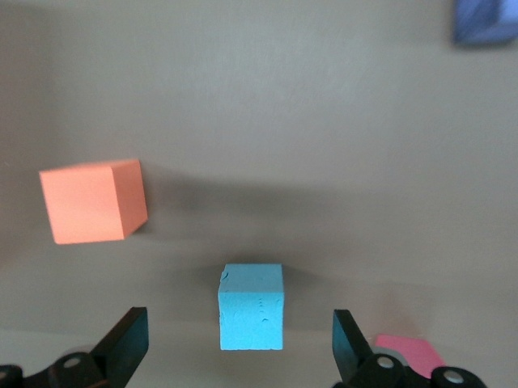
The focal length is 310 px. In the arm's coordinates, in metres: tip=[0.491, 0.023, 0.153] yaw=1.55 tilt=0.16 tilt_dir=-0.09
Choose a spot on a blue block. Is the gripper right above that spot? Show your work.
Blue block: pixel (484, 22)
Spot straight below the gripper: (253, 219)
Gap right in the picture ≈ 0.189 m
Gap up in the picture ≈ 0.172 m
Picture right, in the arm's axes = (cos(yaw), sin(yaw)) = (cos(1.55), sin(1.55)) = (0.021, 1.000)
Picture up, in the arm's axes = (-sin(yaw), cos(yaw)) = (-1.000, 0.021)
Move = gap right * picture right + gap up * picture up = 0.189 * (0.021, 1.000) + 0.172 * (-1.000, 0.021) = (-0.168, 0.193) m
New position = tip + move = (0.491, 0.023) + (-0.168, 0.193) = (0.323, 0.216) m
Distance to move = sqrt((-0.168)^2 + 0.193^2) = 0.256 m
Lined up (within 0.02 m)? 0.256 >= 0.02, so no
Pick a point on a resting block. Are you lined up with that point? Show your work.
Resting block: pixel (251, 295)
Spot straight below the gripper: (253, 219)
Gap right in the picture ≈ -0.001 m
Gap up in the picture ≈ -0.050 m
Picture right, in the arm's axes = (cos(yaw), sin(yaw)) = (cos(1.55), sin(1.55)) = (0.021, 1.000)
Picture up, in the arm's axes = (-sin(yaw), cos(yaw)) = (-1.000, 0.021)
Move = gap right * picture right + gap up * picture up = -0.001 * (0.021, 1.000) + (-0.050) * (-1.000, 0.021) = (0.050, -0.002) m
New position = tip + move = (0.491, 0.023) + (0.050, -0.002) = (0.541, 0.021) m
Distance to move = sqrt(0.050^2 + (-0.002)^2) = 0.050 m
Lined up (within 0.02 m)? 0.050 >= 0.02, so no
